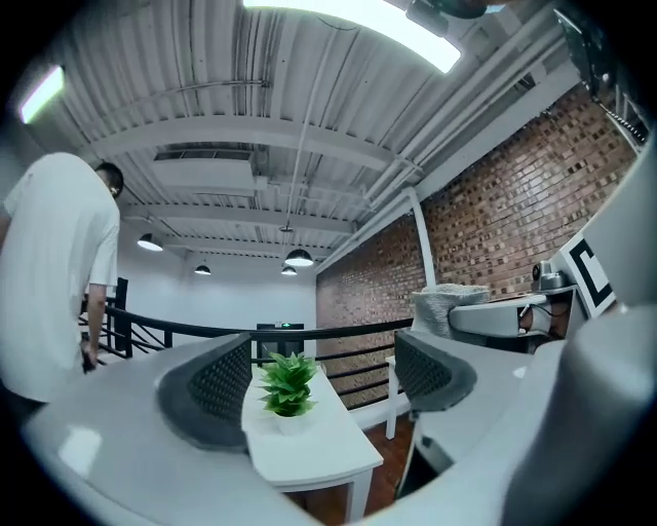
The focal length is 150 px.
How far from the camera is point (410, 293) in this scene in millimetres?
1917

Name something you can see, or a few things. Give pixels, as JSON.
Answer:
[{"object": "pot", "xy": [290, 419]}]
